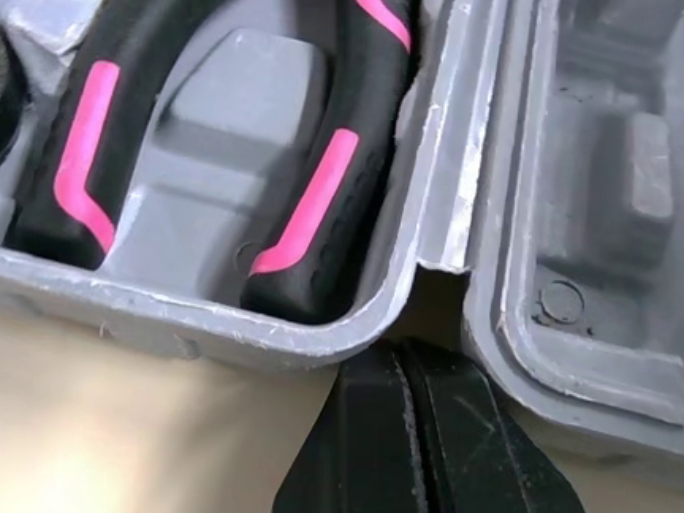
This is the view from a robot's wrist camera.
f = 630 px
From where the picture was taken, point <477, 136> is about 9.4 centimeters away.
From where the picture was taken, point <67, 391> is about 8.6 centimeters away.
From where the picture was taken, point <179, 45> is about 10.8 centimeters away.
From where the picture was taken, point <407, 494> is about 6.0 centimeters away.
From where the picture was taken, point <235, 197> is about 9.9 centimeters away.
